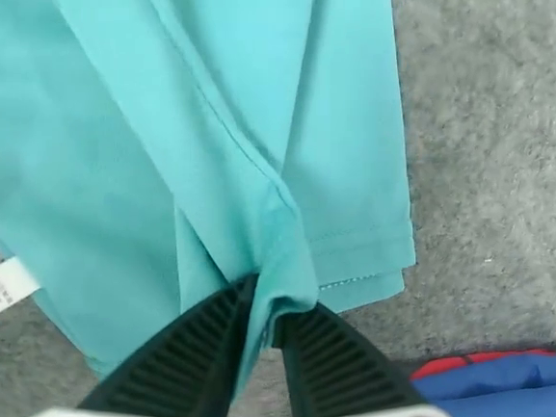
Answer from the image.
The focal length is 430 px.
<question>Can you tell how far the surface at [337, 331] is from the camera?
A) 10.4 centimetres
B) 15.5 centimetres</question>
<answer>A) 10.4 centimetres</answer>
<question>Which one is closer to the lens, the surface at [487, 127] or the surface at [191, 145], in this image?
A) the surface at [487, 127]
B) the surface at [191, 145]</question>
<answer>B) the surface at [191, 145]</answer>
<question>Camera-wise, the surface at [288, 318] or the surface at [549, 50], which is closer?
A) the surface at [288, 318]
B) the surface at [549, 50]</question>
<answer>A) the surface at [288, 318]</answer>
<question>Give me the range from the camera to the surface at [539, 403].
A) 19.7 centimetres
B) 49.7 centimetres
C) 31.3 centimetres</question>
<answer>A) 19.7 centimetres</answer>
